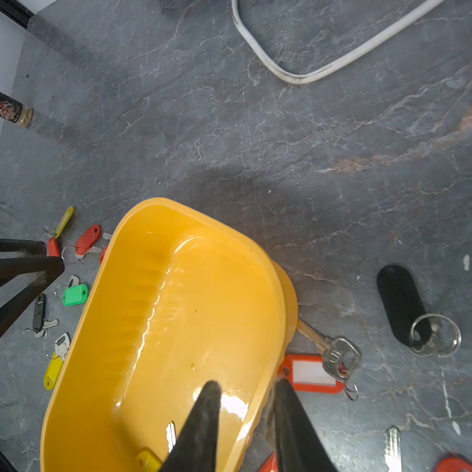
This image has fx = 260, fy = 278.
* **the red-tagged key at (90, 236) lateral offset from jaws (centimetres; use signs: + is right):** -20.4
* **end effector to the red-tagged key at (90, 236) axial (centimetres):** 24.0
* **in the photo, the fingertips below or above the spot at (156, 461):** above
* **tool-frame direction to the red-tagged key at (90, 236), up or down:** down
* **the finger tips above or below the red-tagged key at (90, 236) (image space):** below
